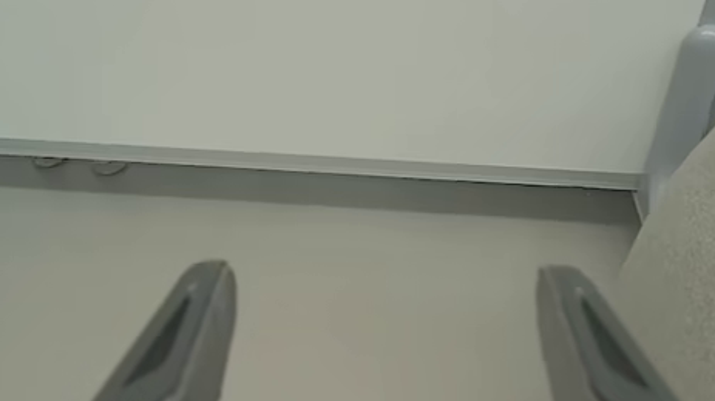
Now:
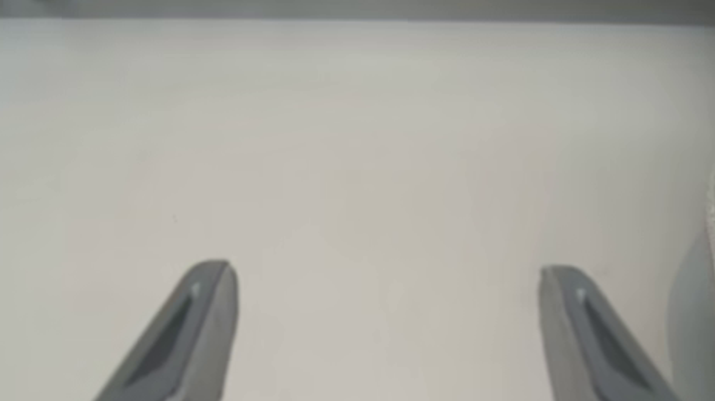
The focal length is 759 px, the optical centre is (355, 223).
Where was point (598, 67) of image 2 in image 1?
[534, 254]
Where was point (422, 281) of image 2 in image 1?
out of view
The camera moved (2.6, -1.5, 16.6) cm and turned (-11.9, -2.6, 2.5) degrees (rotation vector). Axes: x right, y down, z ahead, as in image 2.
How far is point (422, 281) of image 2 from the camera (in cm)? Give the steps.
Same point in image 1: out of view, so can't triangulate
Depth by eye ≈ 47.0 cm
